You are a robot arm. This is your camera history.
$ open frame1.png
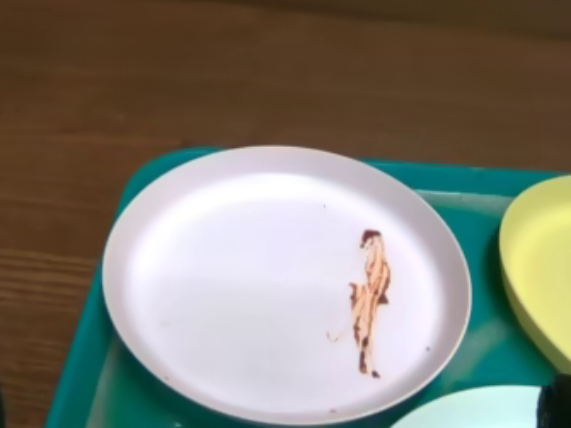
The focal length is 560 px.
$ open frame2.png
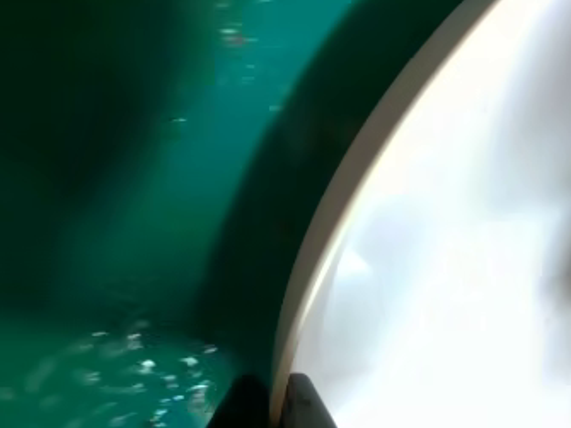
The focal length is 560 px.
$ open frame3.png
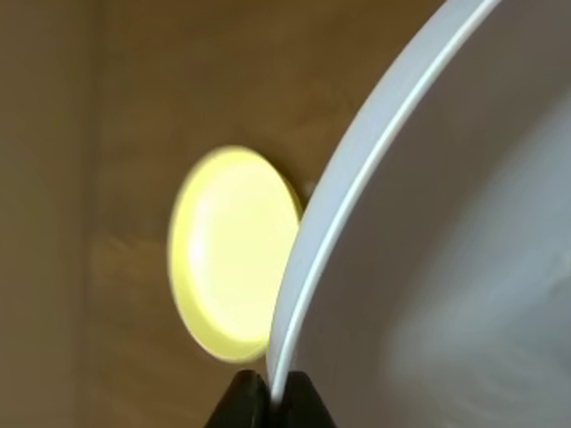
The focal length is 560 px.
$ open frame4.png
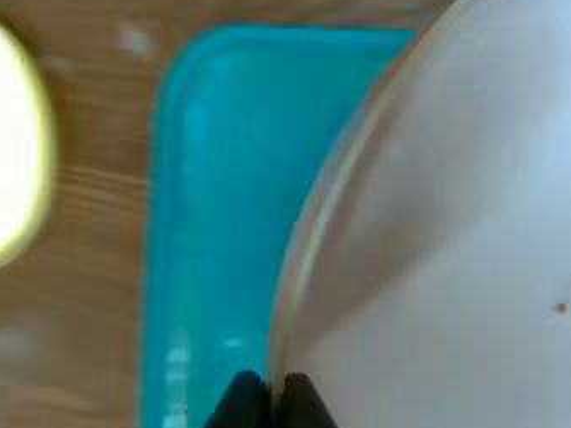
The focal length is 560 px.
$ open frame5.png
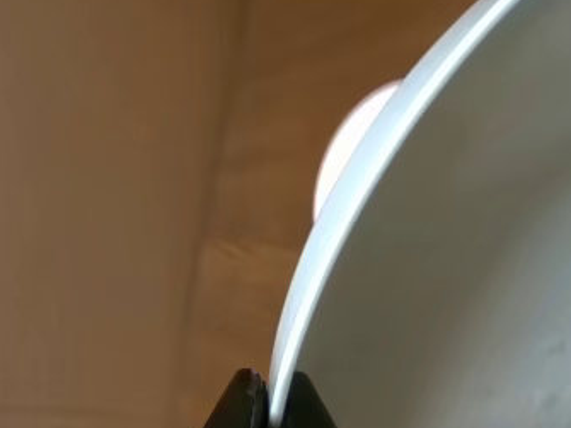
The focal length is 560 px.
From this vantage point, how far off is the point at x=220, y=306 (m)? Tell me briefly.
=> Around 0.672 m.
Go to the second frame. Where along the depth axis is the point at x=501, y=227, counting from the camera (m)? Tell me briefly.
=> Somewhere near 0.101 m.
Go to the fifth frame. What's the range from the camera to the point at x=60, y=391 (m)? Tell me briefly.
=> The depth is 0.637 m.
